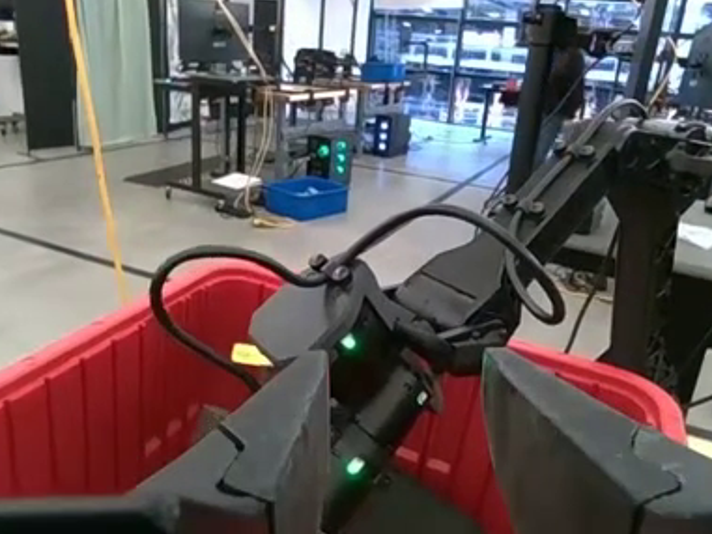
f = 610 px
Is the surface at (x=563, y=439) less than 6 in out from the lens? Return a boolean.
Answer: true
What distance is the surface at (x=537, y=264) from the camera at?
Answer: In this image, the depth of the surface at (x=537, y=264) is roughly 16.0 in.
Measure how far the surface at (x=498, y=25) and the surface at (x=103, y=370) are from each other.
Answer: The 3D distance between the surface at (x=498, y=25) and the surface at (x=103, y=370) comes to 226.9 in.
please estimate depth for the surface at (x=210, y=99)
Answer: The camera sees the surface at (x=210, y=99) at a depth of 190.4 in.
